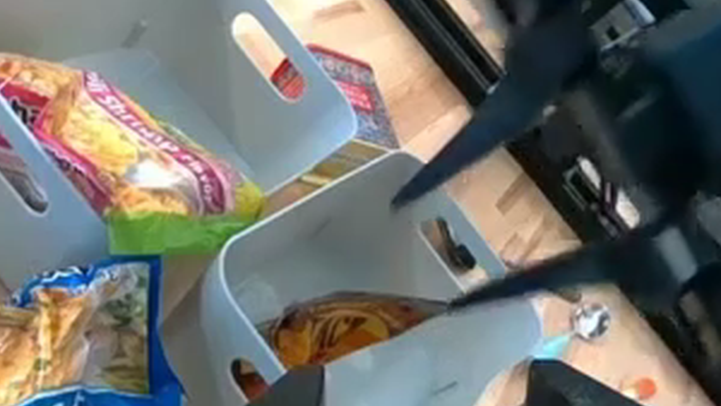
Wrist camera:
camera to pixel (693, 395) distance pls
73.0 cm

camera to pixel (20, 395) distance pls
23.8 cm

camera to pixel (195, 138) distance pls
45.4 cm

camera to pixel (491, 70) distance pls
79.0 cm

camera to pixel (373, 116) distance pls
52.4 cm

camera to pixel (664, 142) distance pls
27.0 cm

